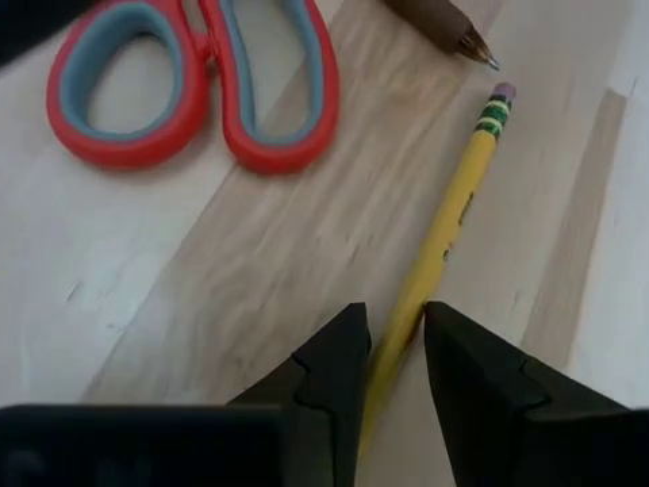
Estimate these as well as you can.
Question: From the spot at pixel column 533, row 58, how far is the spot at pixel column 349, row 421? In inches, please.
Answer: 5.2 inches.

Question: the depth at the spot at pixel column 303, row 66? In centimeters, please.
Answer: 13.1 centimeters.

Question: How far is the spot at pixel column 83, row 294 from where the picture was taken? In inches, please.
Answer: 4.2 inches.

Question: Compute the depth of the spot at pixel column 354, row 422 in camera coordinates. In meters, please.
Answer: 0.075 meters.

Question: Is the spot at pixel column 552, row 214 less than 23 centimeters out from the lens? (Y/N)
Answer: Y.

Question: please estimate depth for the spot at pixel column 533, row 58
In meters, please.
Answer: 0.140 meters.

